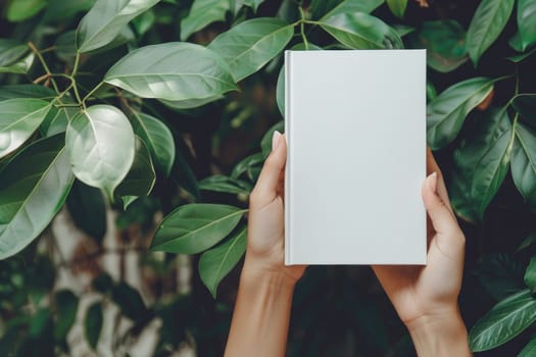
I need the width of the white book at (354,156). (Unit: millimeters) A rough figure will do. 139 mm
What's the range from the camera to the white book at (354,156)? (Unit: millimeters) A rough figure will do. 876 mm
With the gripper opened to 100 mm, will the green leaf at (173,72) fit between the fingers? yes
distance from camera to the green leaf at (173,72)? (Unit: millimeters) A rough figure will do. 835 mm
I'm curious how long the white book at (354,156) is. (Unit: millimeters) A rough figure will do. 214 mm
